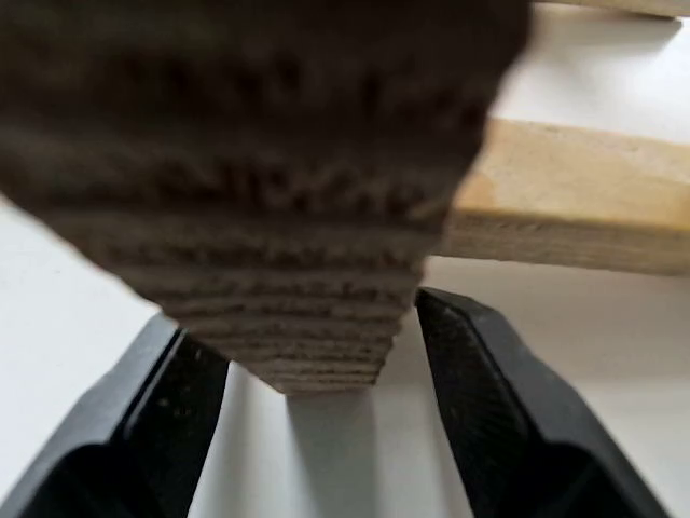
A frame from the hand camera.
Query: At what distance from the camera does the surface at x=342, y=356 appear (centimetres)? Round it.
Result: 7 centimetres.
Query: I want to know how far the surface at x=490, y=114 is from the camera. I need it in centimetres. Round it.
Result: 3 centimetres.
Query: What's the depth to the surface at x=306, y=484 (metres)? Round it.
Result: 0.08 metres.
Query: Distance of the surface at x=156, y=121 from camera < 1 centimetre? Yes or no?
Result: No.
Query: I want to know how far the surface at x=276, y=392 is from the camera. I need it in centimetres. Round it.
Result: 9 centimetres.
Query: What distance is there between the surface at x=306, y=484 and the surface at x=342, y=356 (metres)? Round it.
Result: 0.04 metres.
